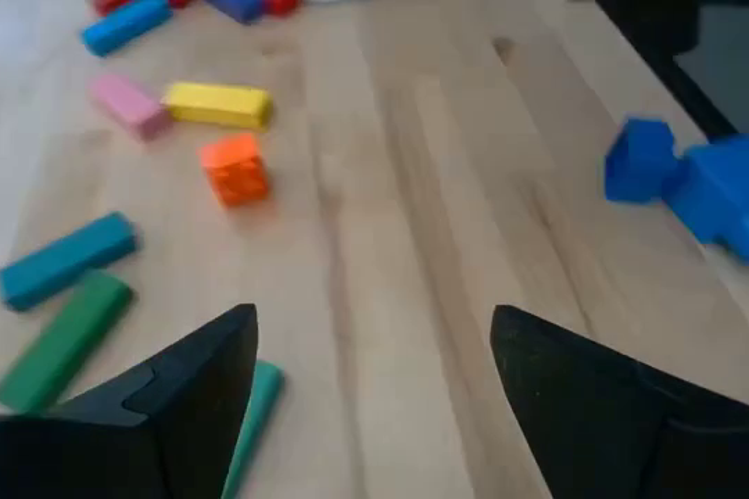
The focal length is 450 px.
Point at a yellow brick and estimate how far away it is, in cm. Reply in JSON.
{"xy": [219, 100], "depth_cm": 30.2}
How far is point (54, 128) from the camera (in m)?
0.325
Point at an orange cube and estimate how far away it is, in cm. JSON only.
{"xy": [235, 167], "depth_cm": 24.7}
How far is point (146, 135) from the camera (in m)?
0.305
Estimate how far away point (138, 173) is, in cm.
29.0
